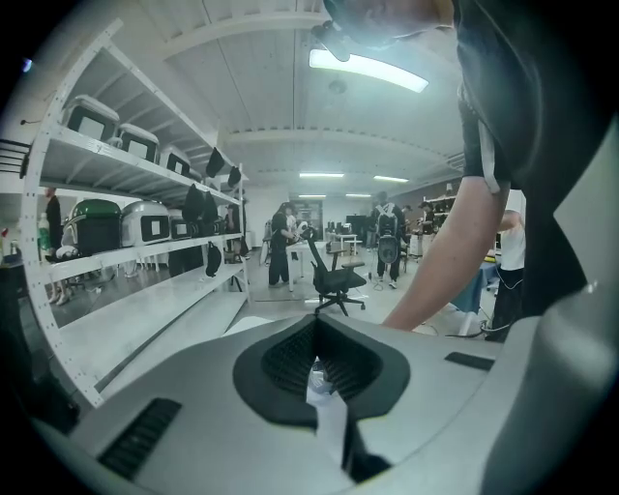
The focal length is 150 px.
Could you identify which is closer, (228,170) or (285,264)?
(228,170)

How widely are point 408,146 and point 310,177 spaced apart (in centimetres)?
281.7

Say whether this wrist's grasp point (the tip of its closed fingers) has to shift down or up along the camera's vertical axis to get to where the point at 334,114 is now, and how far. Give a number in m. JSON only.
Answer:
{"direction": "up", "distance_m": 2.028}

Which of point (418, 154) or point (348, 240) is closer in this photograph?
point (418, 154)

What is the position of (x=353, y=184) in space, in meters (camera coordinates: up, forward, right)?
(1.935, 4.412, 1.328)

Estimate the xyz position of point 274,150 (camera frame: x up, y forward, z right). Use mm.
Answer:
(1952, 2683, -783)

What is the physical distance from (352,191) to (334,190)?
1.981 feet

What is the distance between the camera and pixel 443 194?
9.977 ft

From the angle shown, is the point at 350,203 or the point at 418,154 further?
the point at 350,203

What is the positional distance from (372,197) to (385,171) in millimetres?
976

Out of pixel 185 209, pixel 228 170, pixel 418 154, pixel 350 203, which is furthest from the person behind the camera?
pixel 350 203

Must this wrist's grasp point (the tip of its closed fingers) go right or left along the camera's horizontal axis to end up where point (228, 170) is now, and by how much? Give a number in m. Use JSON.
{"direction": "left", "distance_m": 1.002}

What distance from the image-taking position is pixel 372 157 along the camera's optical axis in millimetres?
2960

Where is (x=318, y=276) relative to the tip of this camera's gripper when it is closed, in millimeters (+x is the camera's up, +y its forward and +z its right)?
(-306, 1525, 68)

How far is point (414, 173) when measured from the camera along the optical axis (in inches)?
139.61

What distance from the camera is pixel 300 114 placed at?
1783 millimetres

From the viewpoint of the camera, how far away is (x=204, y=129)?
144.0 centimetres

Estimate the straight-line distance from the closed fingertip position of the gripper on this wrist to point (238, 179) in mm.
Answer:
1766

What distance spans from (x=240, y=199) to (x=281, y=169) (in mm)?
2464

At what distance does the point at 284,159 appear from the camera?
311.2 cm

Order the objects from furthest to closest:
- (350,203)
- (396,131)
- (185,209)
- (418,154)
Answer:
(350,203) → (418,154) → (396,131) → (185,209)

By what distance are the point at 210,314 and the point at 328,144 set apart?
129.99 inches

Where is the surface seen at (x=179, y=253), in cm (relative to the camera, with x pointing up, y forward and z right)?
(-11.1, 137.5, -155.6)

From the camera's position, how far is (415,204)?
3.912 metres

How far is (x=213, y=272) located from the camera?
1.066 metres

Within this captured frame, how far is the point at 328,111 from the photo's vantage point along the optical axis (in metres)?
1.722

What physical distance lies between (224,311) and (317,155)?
11.020ft
